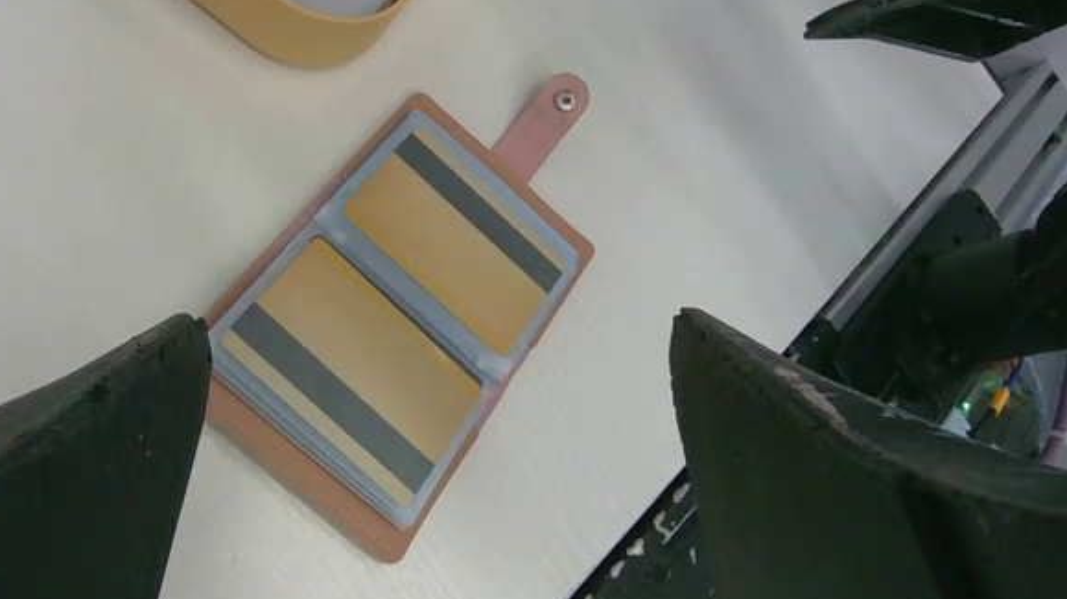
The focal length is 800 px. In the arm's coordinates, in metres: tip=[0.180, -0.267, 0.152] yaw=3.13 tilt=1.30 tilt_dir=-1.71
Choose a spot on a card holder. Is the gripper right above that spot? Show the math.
Card holder: at (384, 316)
Where the gripper would land: (271, 429)
Gap right in the picture ≈ 0.038 m
Gap up in the picture ≈ 0.042 m
Picture right, in the arm's axes = (cos(yaw), sin(yaw)) = (cos(3.13), sin(3.13)) = (-1.000, 0.012)
Picture up, in the arm's axes = (-sin(yaw), cos(yaw)) = (-0.012, -1.000)
Move = gap right × picture right + gap up × picture up = 0.038 × (-1.000, 0.012) + 0.042 × (-0.012, -1.000) = (-0.039, -0.042) m
New position = tip + move = (0.180, -0.267) + (-0.039, -0.042) = (0.141, -0.309) m
Distance to move = √((-0.039)² + (-0.042)²) = 0.057 m
Lined up (within 0.02 m)? 0.057 ≥ 0.02, so no
